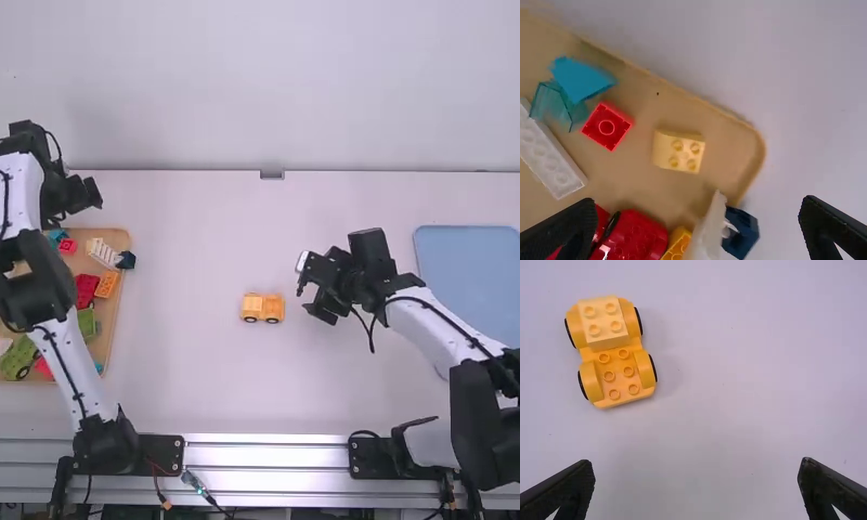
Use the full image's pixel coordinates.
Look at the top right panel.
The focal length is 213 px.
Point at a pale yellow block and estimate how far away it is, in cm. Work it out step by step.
Location: (678, 152)
Opposite edges: (653, 146), (702, 155)
Span in pixels = √((702 - 653)² + (155 - 146)²) = 50 px
Actual span ≈ 4.7 cm
Distance = focal length × actual span / span in pixels = 213 × 4.7 / 50 = 20.0 cm
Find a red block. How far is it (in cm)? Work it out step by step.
Location: (607, 126)
Opposite edges: (590, 115), (623, 136)
Span in pixels = √((623 - 590)² + (136 - 115)²) = 39 px
Actual span ≈ 3.2 cm
Distance = focal length × actual span / span in pixels = 213 × 3.2 / 39 = 17.5 cm
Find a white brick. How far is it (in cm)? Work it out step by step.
Location: (550, 157)
Opposite edges: (524, 163), (556, 139)
Span in pixels = √((556 - 524)² + (163 - 139)²) = 40 px
Actual span ≈ 3.7 cm
Distance = focal length × actual span / span in pixels = 213 × 3.7 / 40 = 19.7 cm
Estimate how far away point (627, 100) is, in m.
0.200
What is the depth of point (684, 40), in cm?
19.1
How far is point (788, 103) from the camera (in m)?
0.214
